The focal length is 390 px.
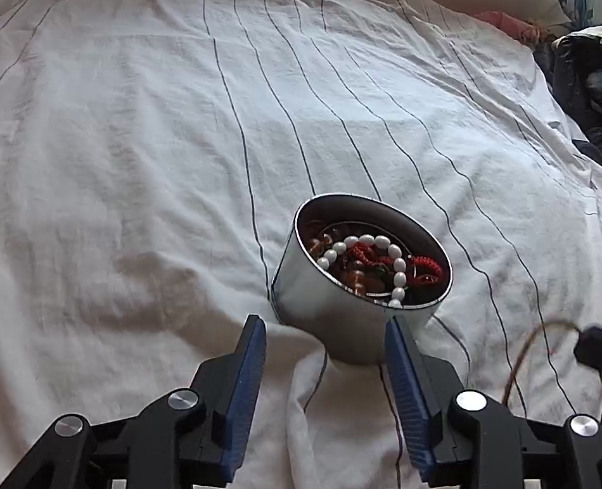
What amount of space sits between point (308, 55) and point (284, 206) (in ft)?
1.02

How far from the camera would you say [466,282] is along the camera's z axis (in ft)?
0.86

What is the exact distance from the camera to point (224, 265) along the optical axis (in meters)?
0.21

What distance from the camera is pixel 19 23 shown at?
34.6cm

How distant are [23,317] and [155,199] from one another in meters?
0.10

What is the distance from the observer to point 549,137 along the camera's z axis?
1.897 feet

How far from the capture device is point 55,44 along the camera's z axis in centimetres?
33.8

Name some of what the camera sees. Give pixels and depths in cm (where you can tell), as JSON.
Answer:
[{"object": "round metal tin", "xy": [357, 316], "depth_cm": 18.8}, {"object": "cord", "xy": [523, 353]}]

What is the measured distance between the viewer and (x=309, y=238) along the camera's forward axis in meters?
0.23

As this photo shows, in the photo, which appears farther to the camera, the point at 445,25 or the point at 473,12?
the point at 473,12

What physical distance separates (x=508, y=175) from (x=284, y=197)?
0.28m

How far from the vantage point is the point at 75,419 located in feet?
0.23

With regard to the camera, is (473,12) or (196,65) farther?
(473,12)

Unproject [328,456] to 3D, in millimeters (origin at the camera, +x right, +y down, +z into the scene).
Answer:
(12, 97, 161)

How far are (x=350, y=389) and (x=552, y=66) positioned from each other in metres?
1.00

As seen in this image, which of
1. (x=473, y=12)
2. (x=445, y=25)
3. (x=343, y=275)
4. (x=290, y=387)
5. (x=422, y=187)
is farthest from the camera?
(x=473, y=12)

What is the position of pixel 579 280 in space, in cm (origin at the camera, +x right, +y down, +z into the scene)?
(26.8, 3.8, 30.8)

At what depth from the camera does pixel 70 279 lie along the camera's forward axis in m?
0.17
